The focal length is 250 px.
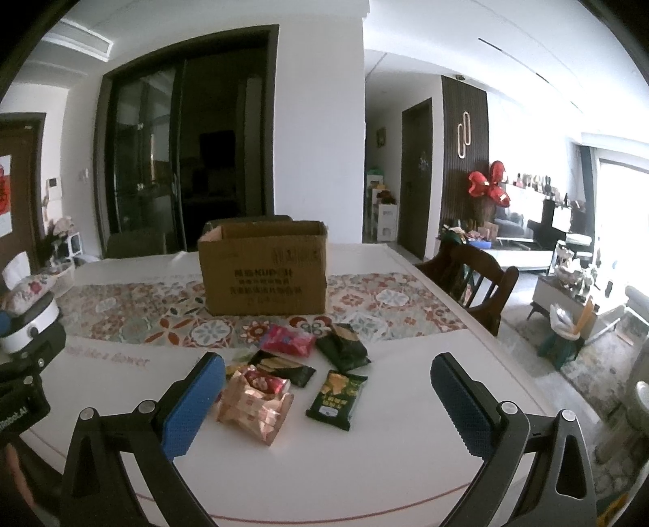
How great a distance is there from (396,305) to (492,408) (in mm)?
450

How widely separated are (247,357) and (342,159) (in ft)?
4.845

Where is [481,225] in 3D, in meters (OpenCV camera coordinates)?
(1.751, -0.618, 2.429)

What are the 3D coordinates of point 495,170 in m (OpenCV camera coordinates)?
(1.931, -1.261, 2.226)

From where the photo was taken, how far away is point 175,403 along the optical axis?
63 mm

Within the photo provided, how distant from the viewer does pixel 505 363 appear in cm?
31.1

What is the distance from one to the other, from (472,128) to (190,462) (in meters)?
3.223

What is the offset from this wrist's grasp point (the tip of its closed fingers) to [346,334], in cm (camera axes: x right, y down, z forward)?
(2.7, 4.8, 24.6)

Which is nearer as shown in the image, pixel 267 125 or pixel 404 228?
pixel 267 125

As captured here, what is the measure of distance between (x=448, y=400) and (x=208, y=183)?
6.239ft

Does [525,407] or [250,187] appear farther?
[250,187]

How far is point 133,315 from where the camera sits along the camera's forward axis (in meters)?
0.426

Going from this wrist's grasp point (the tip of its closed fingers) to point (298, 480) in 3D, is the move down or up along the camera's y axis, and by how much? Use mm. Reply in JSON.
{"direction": "down", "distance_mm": 153}

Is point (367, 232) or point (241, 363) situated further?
point (367, 232)

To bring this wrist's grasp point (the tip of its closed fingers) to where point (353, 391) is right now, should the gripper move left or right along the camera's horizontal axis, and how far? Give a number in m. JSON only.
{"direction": "right", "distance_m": 0.028}

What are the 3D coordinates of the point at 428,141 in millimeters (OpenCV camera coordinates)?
(1220, -1671, 2532)

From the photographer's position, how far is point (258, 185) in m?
1.610

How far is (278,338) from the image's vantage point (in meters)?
0.359

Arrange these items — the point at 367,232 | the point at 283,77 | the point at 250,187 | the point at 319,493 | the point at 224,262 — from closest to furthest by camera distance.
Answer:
1. the point at 319,493
2. the point at 224,262
3. the point at 283,77
4. the point at 250,187
5. the point at 367,232

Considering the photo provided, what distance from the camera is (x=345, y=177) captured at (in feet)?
5.066

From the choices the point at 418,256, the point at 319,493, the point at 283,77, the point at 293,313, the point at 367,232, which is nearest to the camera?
the point at 319,493

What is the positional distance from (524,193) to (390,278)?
10.488 feet

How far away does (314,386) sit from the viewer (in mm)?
298

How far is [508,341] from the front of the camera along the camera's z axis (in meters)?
1.439

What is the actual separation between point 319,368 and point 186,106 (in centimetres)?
196.0

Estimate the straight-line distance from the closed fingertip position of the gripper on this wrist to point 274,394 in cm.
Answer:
16.7

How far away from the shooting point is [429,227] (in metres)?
2.775
